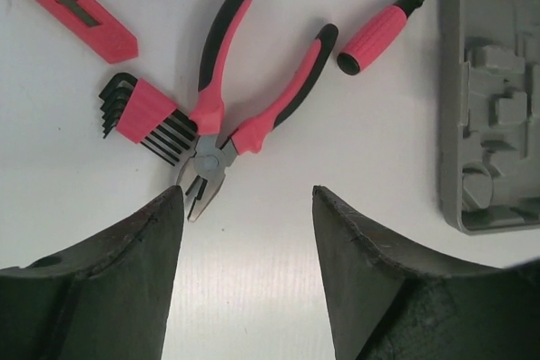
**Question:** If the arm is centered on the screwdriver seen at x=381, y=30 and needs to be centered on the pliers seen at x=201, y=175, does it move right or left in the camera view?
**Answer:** left

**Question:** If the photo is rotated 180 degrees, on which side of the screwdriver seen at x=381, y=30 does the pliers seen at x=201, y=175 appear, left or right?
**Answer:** right

